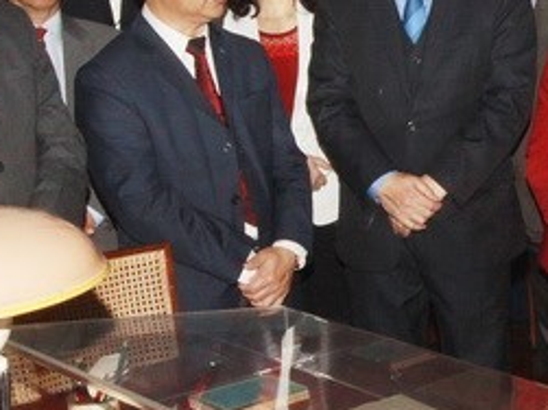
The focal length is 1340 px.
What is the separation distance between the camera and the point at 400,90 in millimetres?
3464

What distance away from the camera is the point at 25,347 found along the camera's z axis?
2260 millimetres

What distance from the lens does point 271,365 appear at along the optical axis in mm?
2045

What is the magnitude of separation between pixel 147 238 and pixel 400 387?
53.9 inches

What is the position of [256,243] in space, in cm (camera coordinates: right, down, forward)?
(-4, 9, 330)

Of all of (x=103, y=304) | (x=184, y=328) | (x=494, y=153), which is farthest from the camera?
(x=494, y=153)

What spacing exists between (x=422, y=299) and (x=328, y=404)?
5.83 ft

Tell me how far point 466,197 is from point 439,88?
0.29m

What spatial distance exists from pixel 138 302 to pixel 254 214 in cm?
55

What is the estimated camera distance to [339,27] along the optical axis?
3540 mm

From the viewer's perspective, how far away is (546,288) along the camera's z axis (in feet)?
12.7

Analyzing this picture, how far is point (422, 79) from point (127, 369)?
161 cm

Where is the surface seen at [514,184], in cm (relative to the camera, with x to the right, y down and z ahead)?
(66, -6, 365)

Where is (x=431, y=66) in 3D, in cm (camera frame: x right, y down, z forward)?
(41, -36, 345)

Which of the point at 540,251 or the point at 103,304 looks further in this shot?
the point at 540,251

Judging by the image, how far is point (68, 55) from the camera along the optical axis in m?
3.80

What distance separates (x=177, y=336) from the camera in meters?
2.26

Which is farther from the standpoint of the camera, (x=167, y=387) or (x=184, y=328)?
(x=184, y=328)

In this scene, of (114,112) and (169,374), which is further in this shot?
(114,112)

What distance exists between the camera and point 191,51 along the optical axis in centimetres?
323

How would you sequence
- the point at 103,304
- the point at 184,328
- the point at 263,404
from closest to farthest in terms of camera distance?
1. the point at 263,404
2. the point at 184,328
3. the point at 103,304

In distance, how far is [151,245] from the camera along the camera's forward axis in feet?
9.43

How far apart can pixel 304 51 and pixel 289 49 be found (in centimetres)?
5
